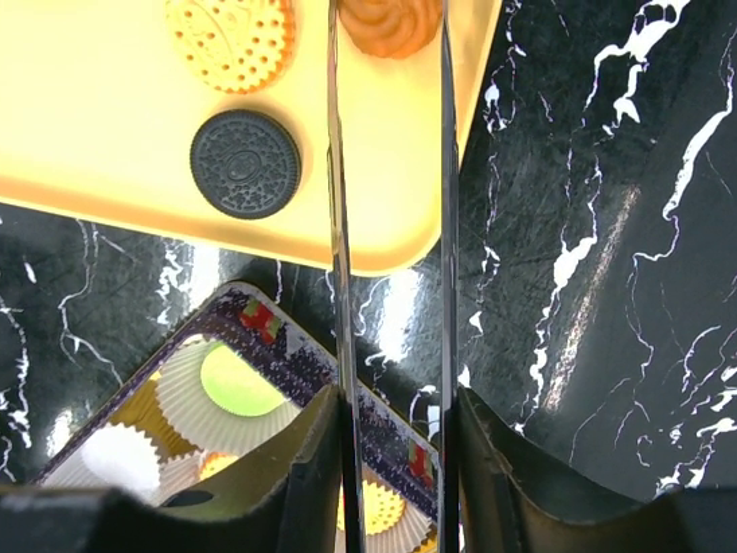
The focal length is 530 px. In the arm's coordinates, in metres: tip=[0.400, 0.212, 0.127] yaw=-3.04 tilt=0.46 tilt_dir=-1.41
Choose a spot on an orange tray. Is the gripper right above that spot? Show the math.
Orange tray: pixel (90, 108)
Where the gripper would land: (407, 272)
Gap right in the picture ≈ -0.135 m
Gap up in the picture ≈ 0.076 m
Picture right, in the arm's axes = (cos(yaw), sin(yaw)) = (cos(-3.04), sin(-3.04)) = (-0.995, -0.101)
Picture up, in the arm's axes = (-sin(yaw), cos(yaw)) = (0.101, -0.995)
Move = gap right × picture right + gap up × picture up = -0.135 × (-0.995, -0.101) + 0.076 × (0.101, -0.995) = (0.142, -0.062) m
New position = tip + move = (0.400, 0.212) + (0.142, -0.062) = (0.542, 0.150) m
Length of the move = √(0.142² + (-0.062)²) = 0.155 m
Lined up (within 0.02 m)? 0.155 ≥ 0.02, so no
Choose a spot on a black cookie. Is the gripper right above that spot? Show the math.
Black cookie: pixel (245, 158)
Where the gripper would land: (407, 272)
Gap right in the picture ≈ -0.068 m
Gap up in the picture ≈ 0.056 m
Picture right, in the arm's axes = (cos(yaw), sin(yaw)) = (cos(-3.04), sin(-3.04)) = (-0.995, -0.101)
Picture up, in the arm's axes = (-sin(yaw), cos(yaw)) = (0.101, -0.995)
Move = gap right × picture right + gap up × picture up = -0.068 × (-0.995, -0.101) + 0.056 × (0.101, -0.995) = (0.073, -0.049) m
New position = tip + move = (0.400, 0.212) + (0.073, -0.049) = (0.473, 0.163) m
Length of the move = √(0.073² + (-0.049)²) = 0.088 m
Lined up (within 0.02 m)? 0.088 ≥ 0.02, so no
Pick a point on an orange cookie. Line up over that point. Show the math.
Orange cookie: pixel (236, 43)
Where the gripper would land: (407, 272)
Gap right in the picture ≈ -0.065 m
Gap up in the picture ≈ 0.098 m
Picture right, in the arm's axes = (cos(yaw), sin(yaw)) = (cos(-3.04), sin(-3.04)) = (-0.995, -0.101)
Picture up, in the arm's axes = (-sin(yaw), cos(yaw)) = (0.101, -0.995)
Move = gap right × picture right + gap up × picture up = -0.065 × (-0.995, -0.101) + 0.098 × (0.101, -0.995) = (0.075, -0.091) m
New position = tip + move = (0.400, 0.212) + (0.075, -0.091) = (0.475, 0.121) m
Length of the move = √(0.075² + (-0.091)²) = 0.118 m
Lined up before the move (within 0.02 m)? 0.118 ≥ 0.02, so no
